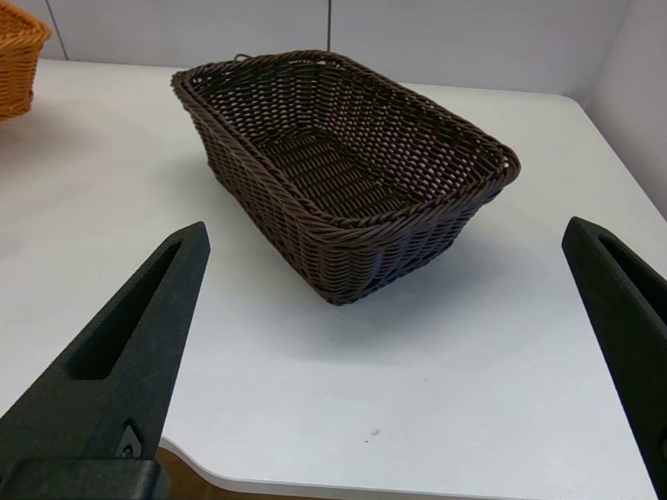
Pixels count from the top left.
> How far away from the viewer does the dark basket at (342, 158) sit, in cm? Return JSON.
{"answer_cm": 50.0}
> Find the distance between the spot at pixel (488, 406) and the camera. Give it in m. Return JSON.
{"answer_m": 0.288}
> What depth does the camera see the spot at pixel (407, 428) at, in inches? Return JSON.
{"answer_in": 10.9}
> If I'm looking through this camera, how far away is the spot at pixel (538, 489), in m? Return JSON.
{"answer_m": 0.248}
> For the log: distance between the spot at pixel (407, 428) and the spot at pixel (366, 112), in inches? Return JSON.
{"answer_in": 12.6}
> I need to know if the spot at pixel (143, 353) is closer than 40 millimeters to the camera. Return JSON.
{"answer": false}
